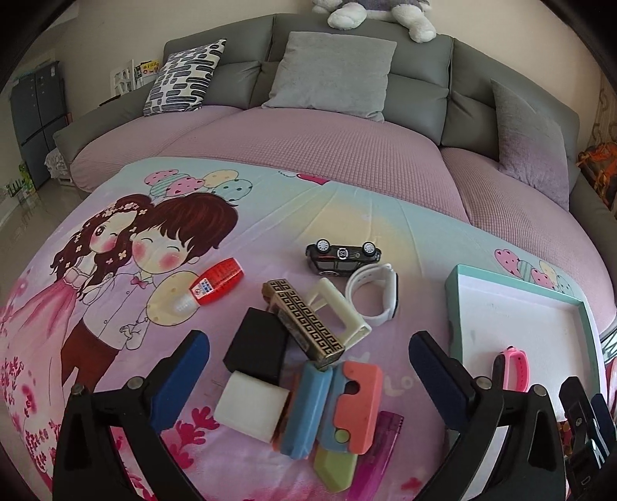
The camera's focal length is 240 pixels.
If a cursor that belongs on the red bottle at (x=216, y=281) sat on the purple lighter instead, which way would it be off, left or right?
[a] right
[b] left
a
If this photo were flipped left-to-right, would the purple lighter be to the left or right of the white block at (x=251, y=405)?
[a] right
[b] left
b
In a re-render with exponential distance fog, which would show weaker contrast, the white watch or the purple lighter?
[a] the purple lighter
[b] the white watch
b
